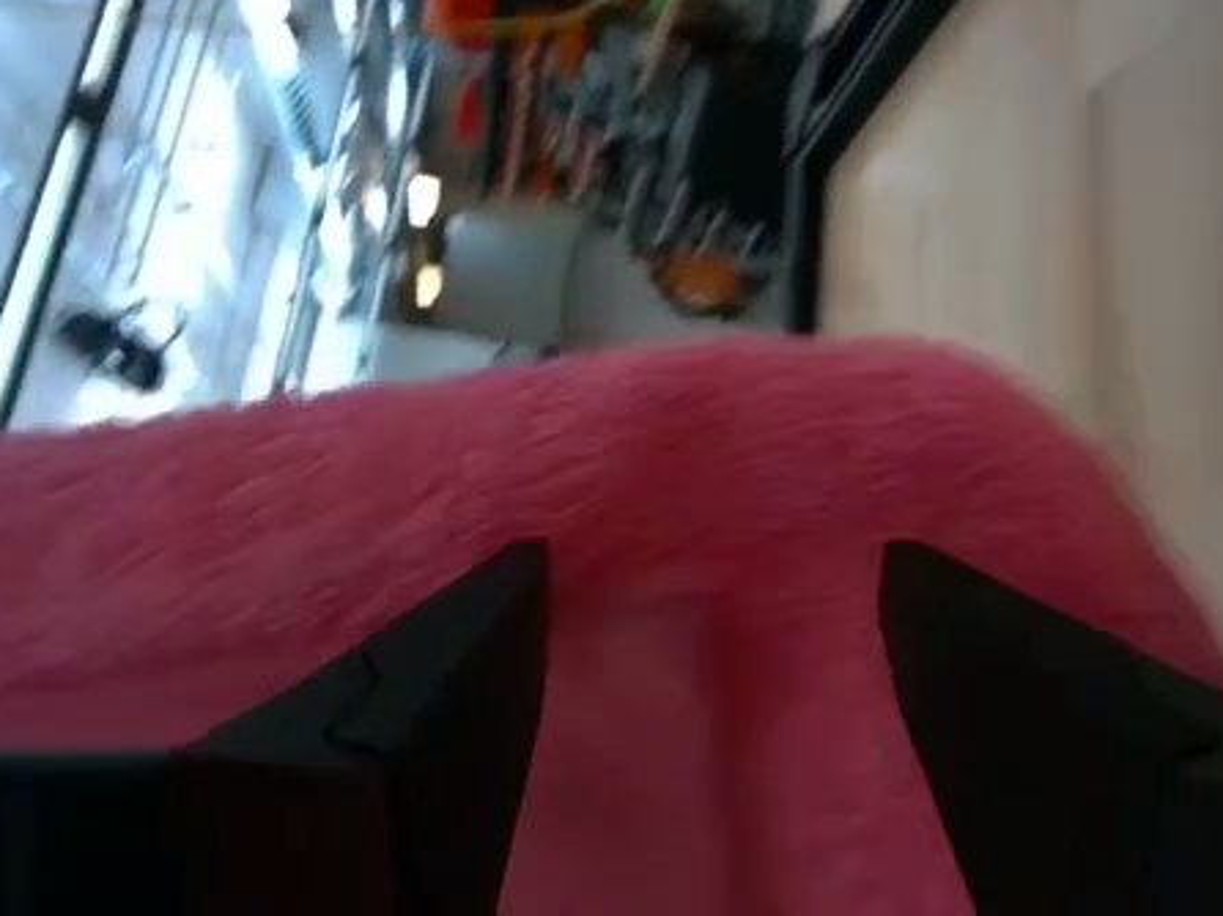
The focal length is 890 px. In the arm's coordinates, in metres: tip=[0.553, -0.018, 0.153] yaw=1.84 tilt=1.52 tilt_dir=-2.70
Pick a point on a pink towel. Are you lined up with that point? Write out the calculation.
Pink towel: pixel (675, 478)
Spot straight below the gripper: (734, 585)
Error right in the picture ~ 0.012 m (measured in the arm's xy plane; from this camera angle, the point appears left of the landing spot)
Error up in the picture ~ 0.001 m
Picture right, in the arm's axes = (cos(yaw), sin(yaw)) = (cos(1.84), sin(1.84)) = (-0.266, 0.964)
Picture up, in the arm's axes = (-sin(yaw), cos(yaw)) = (-0.964, -0.266)
Move = error right * picture right + error up * picture up = 0.012 * (-0.266, 0.964) + 0.001 * (-0.964, -0.266) = (-0.004, 0.011) m
Target = tip + move = (0.553, -0.018) + (-0.004, 0.011) = (0.549, -0.007) m
Distance to move = sqrt((-0.004)**2 + 0.011**2) = 0.012 m
Lined up (within 0.02 m)? 0.012 < 0.02, so yes
